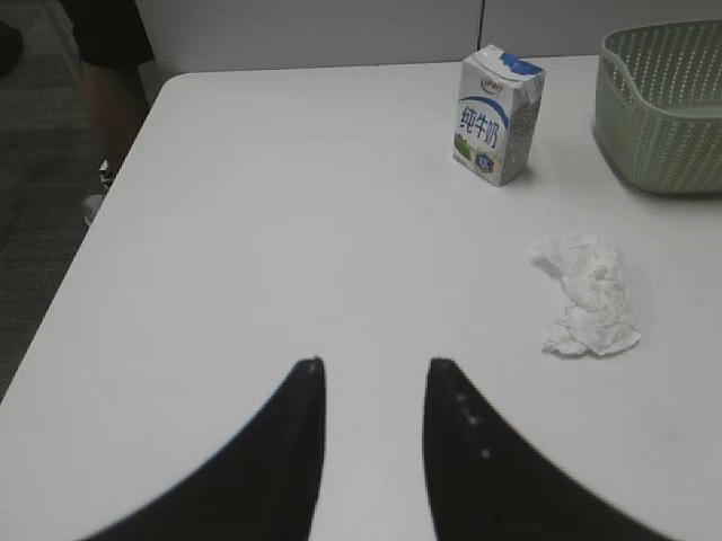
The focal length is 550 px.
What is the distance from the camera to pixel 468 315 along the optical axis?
0.427 metres

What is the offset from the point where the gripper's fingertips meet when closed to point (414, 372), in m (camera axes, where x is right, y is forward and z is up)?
(0.034, 0.275, -0.053)

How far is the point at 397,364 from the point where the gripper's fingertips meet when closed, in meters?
0.286

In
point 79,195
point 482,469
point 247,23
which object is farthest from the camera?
point 79,195

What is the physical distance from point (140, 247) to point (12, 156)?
1.558m

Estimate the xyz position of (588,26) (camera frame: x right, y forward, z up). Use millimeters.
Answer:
(273, 680, 276)

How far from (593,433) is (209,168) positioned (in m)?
0.426

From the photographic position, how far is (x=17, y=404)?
0.397 metres

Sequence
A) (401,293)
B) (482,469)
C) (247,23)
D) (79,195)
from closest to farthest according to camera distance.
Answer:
(482,469) < (401,293) < (247,23) < (79,195)

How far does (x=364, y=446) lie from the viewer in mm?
361

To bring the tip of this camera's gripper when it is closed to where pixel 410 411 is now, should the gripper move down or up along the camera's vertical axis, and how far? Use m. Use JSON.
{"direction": "down", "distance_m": 0.075}

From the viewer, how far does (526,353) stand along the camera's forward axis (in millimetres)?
401

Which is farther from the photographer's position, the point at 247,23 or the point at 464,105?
the point at 247,23

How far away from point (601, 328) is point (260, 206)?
0.314m

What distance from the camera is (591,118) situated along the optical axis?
59.2 cm

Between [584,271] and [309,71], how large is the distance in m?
0.425

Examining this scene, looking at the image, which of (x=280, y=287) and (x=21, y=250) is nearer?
(x=280, y=287)

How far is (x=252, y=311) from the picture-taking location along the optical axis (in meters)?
0.442

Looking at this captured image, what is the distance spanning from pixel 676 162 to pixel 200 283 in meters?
0.407

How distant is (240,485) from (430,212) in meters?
0.447

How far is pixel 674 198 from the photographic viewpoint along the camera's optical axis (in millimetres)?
501

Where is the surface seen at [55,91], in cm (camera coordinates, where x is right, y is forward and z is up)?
(-110.3, 199.9, 57.7)

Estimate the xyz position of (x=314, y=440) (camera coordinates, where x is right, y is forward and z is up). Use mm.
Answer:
(-9, 102, -34)

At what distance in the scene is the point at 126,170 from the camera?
57.8 centimetres

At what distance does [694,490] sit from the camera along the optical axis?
0.331 meters

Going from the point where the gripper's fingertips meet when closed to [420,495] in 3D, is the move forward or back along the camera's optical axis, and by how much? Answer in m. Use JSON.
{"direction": "forward", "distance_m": 0.218}

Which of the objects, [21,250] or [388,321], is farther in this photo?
[21,250]
